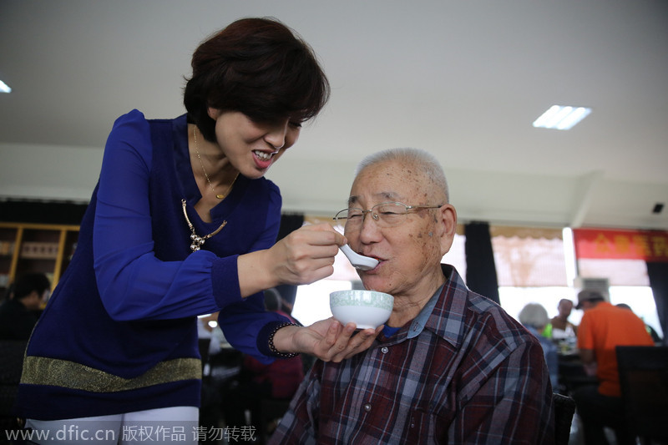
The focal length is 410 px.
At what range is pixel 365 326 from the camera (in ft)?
3.64

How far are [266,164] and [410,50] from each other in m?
3.60

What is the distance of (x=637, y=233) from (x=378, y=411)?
30.8 ft

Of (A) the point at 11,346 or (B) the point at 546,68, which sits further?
(B) the point at 546,68

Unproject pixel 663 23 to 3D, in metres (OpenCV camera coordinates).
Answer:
(3.19, -1.92, 3.93)

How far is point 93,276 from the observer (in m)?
1.20

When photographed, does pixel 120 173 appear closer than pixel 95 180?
Yes

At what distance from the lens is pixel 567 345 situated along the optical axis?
6.37 m

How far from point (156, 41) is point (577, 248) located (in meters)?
8.05

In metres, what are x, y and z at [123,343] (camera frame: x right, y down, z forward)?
(-0.63, 0.36, 1.21)

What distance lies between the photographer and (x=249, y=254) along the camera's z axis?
3.41 feet

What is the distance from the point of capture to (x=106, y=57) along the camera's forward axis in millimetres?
4516

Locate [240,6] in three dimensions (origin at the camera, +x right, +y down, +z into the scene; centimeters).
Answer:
(-86, -199, 373)

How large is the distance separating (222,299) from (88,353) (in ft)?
1.66

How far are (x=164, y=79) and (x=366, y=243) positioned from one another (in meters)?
4.43

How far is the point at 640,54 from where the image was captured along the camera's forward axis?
4.37 m

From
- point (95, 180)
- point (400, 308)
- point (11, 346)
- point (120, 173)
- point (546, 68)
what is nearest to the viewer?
point (120, 173)

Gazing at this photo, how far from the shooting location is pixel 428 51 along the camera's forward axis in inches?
169

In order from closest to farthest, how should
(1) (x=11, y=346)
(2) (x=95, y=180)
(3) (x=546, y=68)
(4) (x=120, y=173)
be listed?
(4) (x=120, y=173) → (1) (x=11, y=346) → (3) (x=546, y=68) → (2) (x=95, y=180)

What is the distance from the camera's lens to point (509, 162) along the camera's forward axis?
7.18m

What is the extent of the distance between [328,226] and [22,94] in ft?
20.2

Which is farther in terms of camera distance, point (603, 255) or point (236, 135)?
point (603, 255)

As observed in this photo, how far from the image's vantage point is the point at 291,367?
357 centimetres
